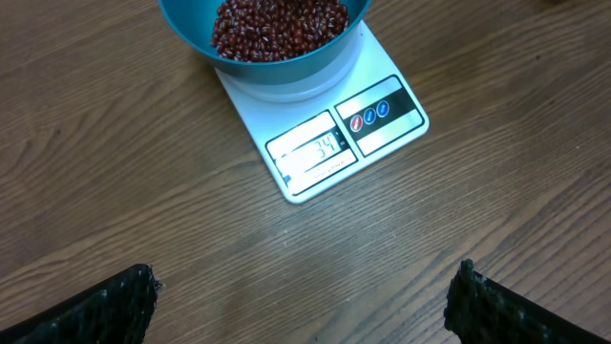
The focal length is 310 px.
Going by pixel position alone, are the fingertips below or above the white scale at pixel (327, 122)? Below.
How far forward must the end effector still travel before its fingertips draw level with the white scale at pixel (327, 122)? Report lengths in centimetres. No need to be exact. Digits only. 20
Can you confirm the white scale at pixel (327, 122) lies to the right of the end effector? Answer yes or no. Yes.
